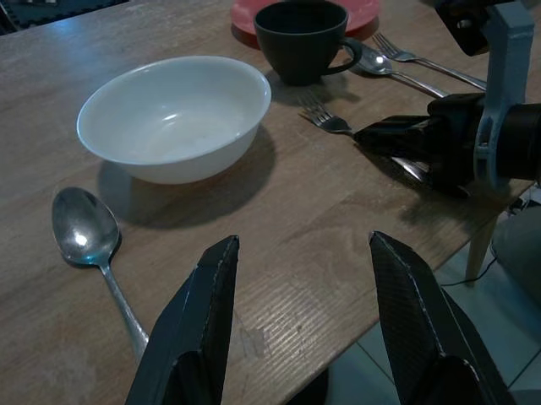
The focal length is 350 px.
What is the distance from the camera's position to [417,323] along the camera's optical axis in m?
0.073

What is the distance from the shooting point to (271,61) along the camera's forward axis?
360mm

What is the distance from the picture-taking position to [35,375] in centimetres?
19.4

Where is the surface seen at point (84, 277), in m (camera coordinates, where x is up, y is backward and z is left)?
(-0.050, -0.233, 0.127)

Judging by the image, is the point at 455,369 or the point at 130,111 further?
the point at 130,111

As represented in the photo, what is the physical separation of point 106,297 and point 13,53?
43.8cm

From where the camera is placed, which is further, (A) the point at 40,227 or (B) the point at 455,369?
(A) the point at 40,227

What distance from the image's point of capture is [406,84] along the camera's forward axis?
1.205 feet

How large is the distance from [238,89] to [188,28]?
10.23 inches

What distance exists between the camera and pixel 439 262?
8.99 inches

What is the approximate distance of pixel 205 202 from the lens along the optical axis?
26.9 centimetres

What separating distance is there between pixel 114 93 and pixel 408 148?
0.798 feet

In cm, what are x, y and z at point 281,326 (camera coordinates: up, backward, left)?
(-7.3, -20.5, -0.4)

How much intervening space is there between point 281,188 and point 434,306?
0.685 ft

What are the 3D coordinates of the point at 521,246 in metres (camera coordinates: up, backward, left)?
(-0.118, -0.921, -0.652)

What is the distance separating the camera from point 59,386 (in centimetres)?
19.0

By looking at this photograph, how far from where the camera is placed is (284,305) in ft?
0.701

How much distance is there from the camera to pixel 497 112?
0.700ft

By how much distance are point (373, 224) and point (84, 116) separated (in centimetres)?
22.9

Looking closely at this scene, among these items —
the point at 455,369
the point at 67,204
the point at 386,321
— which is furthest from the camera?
the point at 67,204

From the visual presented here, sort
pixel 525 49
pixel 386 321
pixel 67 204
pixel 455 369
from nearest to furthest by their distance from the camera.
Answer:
pixel 455 369 → pixel 386 321 → pixel 525 49 → pixel 67 204

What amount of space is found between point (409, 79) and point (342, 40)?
0.084 metres

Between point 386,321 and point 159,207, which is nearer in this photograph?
point 386,321
